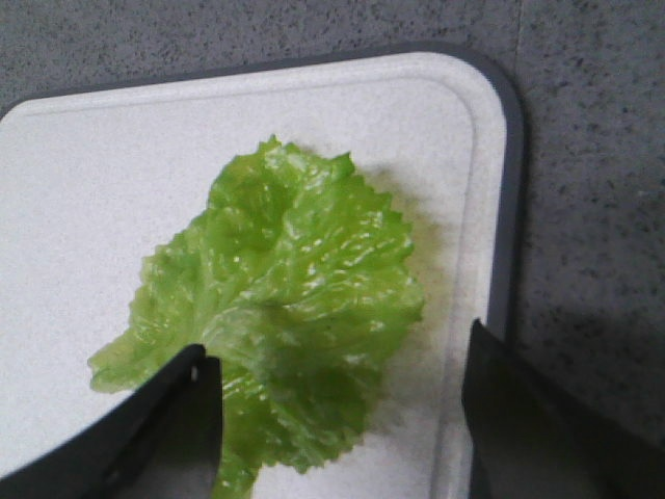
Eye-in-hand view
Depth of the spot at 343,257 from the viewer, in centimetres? The camera is 14.6 cm from the spot at 343,257.
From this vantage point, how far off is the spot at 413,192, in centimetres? Approximately 17.2 cm.
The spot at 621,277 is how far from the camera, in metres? Approximately 0.143 m.
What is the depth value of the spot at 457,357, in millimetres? Roughly 148 mm.
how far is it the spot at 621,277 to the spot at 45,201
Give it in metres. Straight line: 0.258 m.
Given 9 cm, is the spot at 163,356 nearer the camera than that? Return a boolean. false
